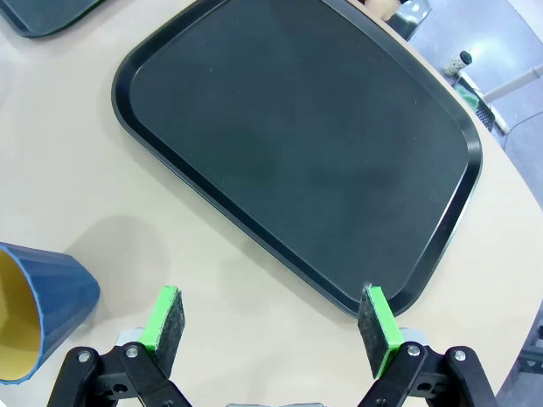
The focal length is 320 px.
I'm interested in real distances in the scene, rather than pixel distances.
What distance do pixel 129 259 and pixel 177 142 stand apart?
10.4 centimetres

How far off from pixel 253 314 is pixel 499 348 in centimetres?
32.8

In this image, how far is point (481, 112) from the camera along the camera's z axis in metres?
1.346

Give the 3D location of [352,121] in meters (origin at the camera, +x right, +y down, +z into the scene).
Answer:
(0.078, -0.078, 0.289)

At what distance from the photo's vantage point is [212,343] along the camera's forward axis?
239 mm

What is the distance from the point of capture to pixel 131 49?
25.8 cm

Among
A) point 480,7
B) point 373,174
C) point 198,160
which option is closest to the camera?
point 198,160

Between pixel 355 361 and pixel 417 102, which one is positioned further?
pixel 417 102

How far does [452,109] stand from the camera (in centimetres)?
31.6

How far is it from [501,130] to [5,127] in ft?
6.736

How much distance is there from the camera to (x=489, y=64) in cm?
153.3

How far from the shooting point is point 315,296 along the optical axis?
262 mm

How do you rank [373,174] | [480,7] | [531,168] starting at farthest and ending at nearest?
[480,7] > [531,168] > [373,174]

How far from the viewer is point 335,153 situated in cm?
28.0

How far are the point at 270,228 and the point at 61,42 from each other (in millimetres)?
286

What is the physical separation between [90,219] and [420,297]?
31.4 cm

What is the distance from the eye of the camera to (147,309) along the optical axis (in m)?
0.233

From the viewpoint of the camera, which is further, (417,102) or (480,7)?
(480,7)

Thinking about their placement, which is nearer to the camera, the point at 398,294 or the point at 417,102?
the point at 398,294

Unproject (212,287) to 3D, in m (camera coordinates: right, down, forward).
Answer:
(-0.047, 0.068, 0.247)

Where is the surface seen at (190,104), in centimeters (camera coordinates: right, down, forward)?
(-7.0, -8.6, 26.0)

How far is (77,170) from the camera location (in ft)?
0.772

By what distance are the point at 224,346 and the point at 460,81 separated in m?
1.678
